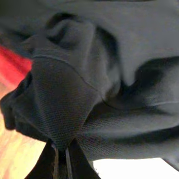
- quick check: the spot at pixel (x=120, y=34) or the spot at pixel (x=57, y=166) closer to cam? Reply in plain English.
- The spot at pixel (x=57, y=166) is closest.
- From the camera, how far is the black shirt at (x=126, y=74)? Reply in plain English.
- Looks like 21.1 cm.
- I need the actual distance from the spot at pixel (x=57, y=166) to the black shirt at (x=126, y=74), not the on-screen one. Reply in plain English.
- 16.7 cm or so.
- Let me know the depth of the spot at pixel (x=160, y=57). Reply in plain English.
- Estimated at 21.8 cm.
